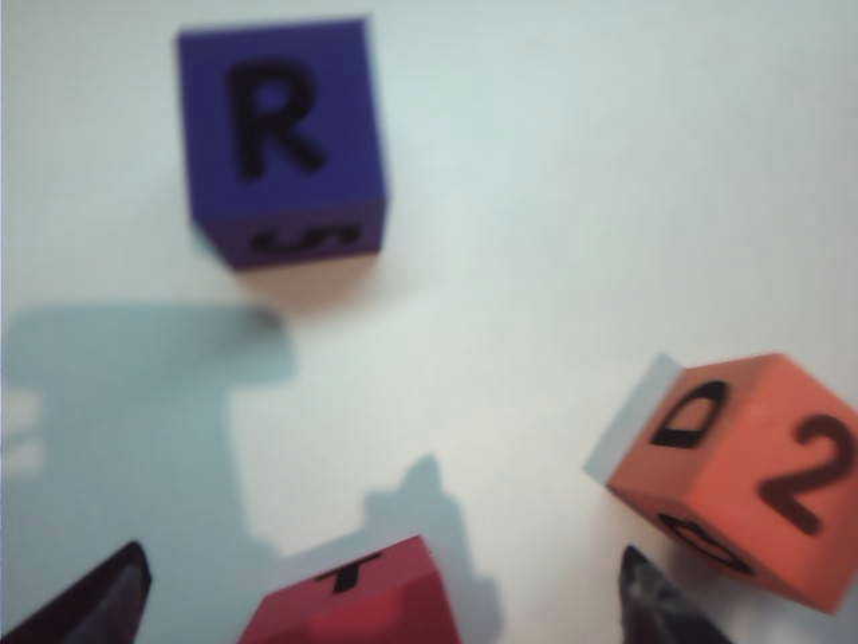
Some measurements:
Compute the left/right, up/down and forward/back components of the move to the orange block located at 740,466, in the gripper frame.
0.087 m right, then 0.031 m down, then 0.058 m forward
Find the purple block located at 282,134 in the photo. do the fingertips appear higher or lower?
lower
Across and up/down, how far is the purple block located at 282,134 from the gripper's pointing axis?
0.032 m left, then 0.046 m up
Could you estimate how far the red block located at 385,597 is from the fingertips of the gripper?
0.055 m
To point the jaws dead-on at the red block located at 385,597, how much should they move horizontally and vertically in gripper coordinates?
0.004 m left, then 0.047 m down
